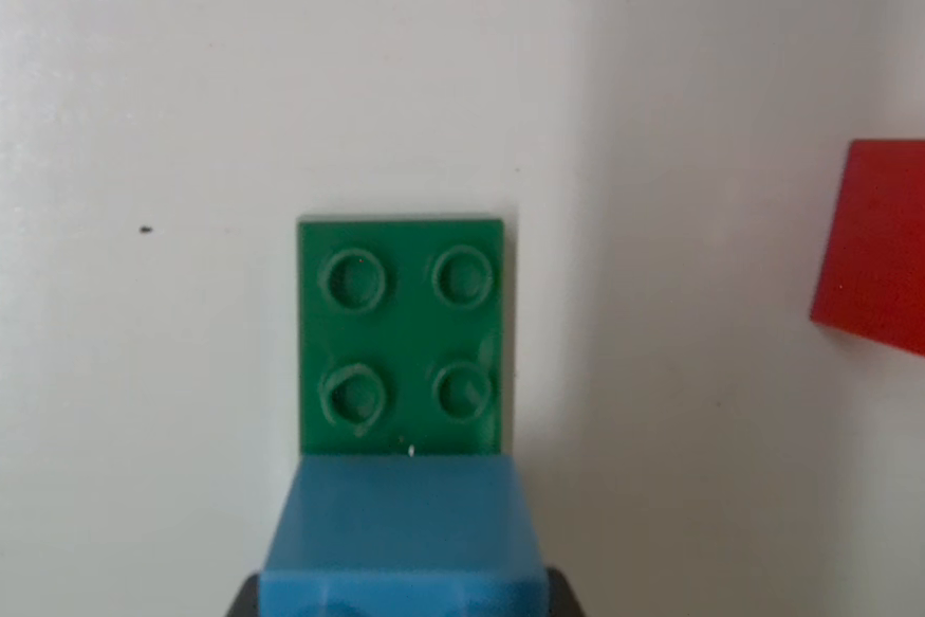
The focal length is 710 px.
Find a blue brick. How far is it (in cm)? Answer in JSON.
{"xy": [403, 579], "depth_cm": 7.3}
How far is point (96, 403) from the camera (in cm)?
10.8
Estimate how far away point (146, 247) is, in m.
0.107
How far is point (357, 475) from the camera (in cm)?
9.7
